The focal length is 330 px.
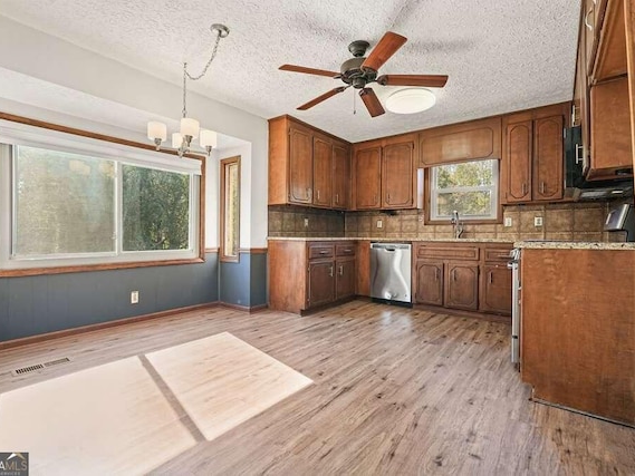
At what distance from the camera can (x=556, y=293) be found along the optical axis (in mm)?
1837

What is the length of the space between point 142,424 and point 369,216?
14.2 ft

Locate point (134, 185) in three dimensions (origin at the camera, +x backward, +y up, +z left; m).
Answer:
(-3.62, 0.58, 2.04)

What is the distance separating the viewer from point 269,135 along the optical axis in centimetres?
423

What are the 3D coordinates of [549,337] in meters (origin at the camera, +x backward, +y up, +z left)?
(-1.87, -0.56, -1.32)

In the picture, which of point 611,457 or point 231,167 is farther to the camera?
point 231,167

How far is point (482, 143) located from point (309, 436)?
156 inches

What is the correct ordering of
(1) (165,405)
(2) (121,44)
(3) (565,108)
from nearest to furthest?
1. (1) (165,405)
2. (2) (121,44)
3. (3) (565,108)

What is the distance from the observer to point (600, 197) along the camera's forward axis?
11.0 ft

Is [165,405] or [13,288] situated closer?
[165,405]

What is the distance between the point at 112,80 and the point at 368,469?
326 centimetres

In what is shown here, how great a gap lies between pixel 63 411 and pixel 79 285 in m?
1.73

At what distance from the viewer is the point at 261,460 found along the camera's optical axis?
1370 millimetres

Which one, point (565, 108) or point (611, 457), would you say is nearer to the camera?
point (611, 457)

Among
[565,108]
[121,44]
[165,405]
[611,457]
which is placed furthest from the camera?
[565,108]

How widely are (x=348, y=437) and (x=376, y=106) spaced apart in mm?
2484

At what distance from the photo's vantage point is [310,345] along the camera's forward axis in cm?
283

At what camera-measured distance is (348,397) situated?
1917 millimetres

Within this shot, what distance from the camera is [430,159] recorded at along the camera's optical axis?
449 cm

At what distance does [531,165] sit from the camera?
12.5ft

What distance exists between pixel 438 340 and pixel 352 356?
36.4 inches

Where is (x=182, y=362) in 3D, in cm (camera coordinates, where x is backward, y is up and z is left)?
(-241, -93, 100)

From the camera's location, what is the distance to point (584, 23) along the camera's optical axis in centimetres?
211
